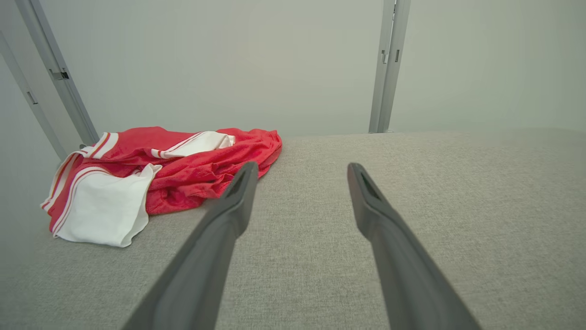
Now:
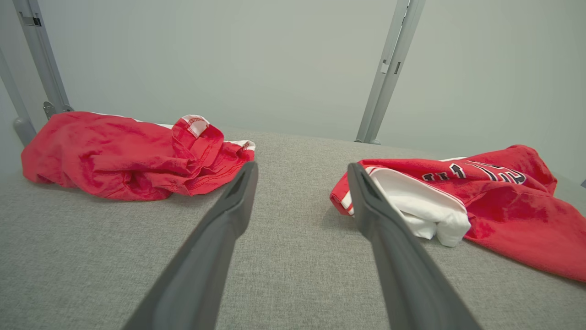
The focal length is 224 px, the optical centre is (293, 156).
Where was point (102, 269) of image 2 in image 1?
[155, 270]
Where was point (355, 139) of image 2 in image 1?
[368, 130]
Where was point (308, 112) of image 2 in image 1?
[317, 114]
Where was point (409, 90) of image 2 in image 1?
[413, 74]
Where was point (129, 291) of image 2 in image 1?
hidden
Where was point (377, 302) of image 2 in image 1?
hidden
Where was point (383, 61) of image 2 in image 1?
[382, 52]
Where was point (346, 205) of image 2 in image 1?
hidden
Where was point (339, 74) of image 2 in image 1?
[340, 72]
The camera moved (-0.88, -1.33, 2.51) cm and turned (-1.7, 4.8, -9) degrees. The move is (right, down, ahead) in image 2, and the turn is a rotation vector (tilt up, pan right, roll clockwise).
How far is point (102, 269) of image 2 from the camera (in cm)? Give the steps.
Same point in image 1: (155, 270)
Lens distortion: too large to triangulate
Estimated depth ≈ 17.7 cm
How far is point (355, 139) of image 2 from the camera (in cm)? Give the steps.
Same point in image 1: (368, 130)
Lens distortion: small
Corrected for the turn = (368, 130) rotated by (1.7, -4.8, 9) degrees = (351, 134)
Shift in y = 134 − 139 = -5 px, too small to triangulate
Estimated depth ≈ 77.2 cm
